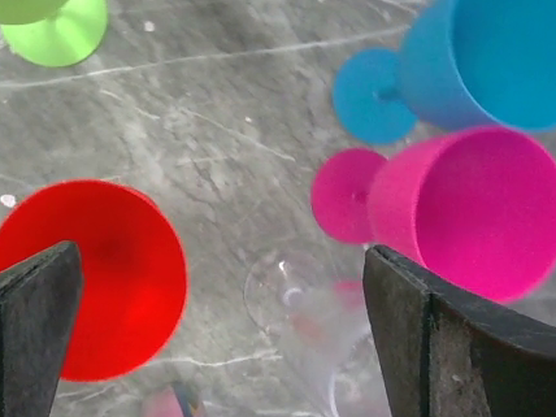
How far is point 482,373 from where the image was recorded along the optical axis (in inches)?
3.33

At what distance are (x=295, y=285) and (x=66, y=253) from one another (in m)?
0.279

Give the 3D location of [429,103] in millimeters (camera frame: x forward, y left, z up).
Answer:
(266, -77, 54)

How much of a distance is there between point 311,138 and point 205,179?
86mm

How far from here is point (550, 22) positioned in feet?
0.869

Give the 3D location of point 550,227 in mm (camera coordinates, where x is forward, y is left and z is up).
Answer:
(260, -133, -9)

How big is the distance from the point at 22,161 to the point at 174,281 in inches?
7.48

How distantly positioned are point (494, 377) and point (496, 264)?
212 millimetres

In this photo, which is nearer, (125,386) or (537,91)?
(537,91)

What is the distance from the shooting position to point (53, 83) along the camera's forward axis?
34.6 cm

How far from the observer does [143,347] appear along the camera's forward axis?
227mm

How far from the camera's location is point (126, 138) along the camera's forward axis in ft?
1.183

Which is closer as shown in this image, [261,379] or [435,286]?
[435,286]

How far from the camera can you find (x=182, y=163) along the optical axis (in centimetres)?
37.1

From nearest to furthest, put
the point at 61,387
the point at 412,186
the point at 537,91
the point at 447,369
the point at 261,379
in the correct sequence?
1. the point at 447,369
2. the point at 412,186
3. the point at 537,91
4. the point at 61,387
5. the point at 261,379

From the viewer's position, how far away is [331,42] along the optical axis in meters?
0.389

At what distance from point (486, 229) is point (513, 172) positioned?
1.58 inches

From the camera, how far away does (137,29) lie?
356mm

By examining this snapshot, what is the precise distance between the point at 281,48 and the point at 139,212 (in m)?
0.206

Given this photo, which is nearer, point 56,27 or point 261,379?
point 56,27

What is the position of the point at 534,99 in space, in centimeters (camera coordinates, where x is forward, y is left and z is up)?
(27.7, -13.6, 5.8)

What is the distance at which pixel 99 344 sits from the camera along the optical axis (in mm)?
234

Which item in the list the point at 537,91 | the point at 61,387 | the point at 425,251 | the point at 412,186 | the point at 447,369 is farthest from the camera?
the point at 61,387
